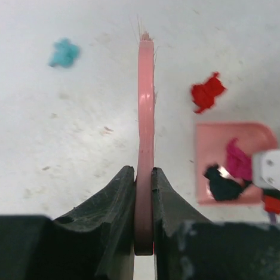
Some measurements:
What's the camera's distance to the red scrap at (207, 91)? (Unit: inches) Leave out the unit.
18
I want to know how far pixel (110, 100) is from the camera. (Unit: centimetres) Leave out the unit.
46
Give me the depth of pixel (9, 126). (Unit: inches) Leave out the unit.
18
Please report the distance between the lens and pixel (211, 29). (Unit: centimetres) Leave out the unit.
46
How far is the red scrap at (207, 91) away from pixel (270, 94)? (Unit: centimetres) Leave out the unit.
12
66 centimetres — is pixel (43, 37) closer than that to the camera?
yes
